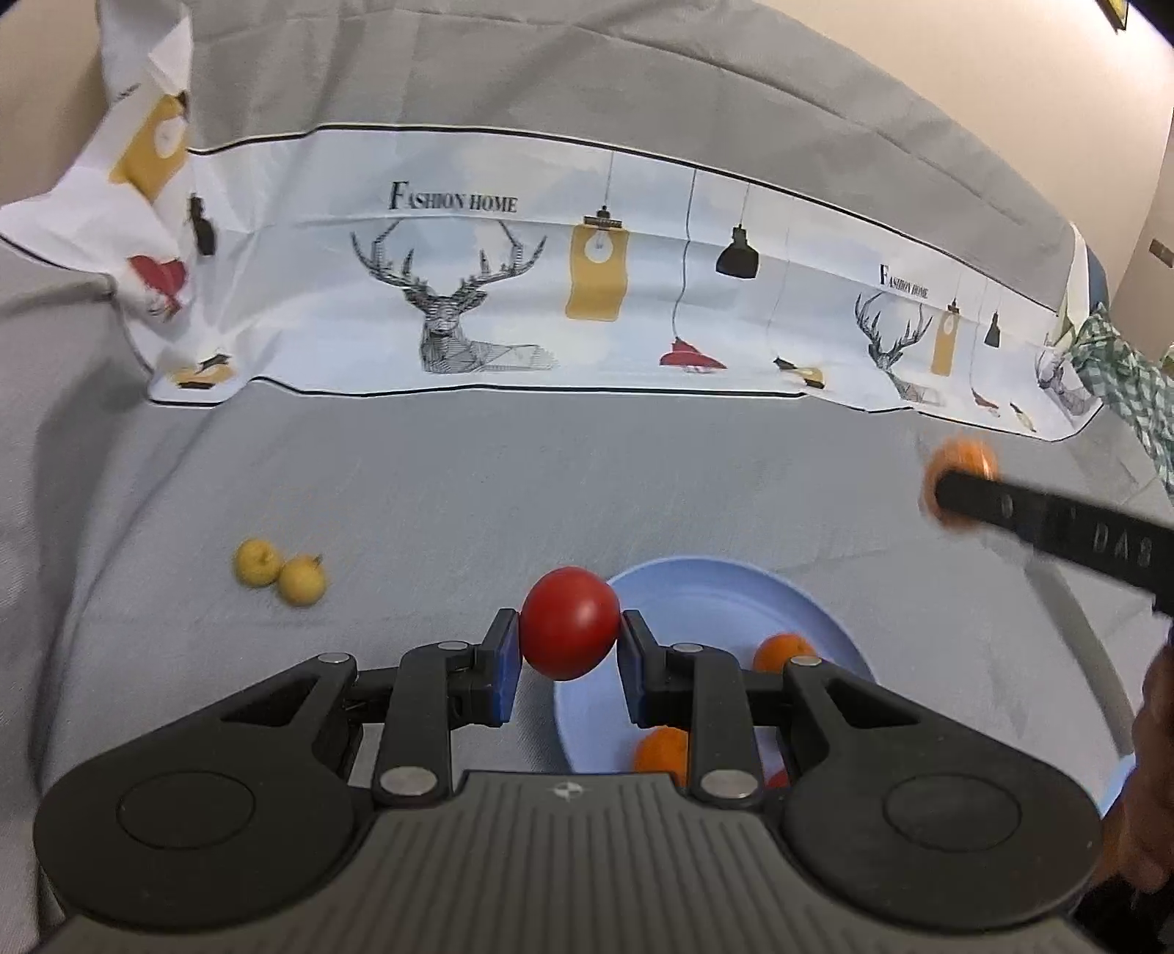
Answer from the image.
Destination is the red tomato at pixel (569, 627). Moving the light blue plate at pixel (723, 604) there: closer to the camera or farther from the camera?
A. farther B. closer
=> B
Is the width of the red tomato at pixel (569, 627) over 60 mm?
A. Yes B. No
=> B
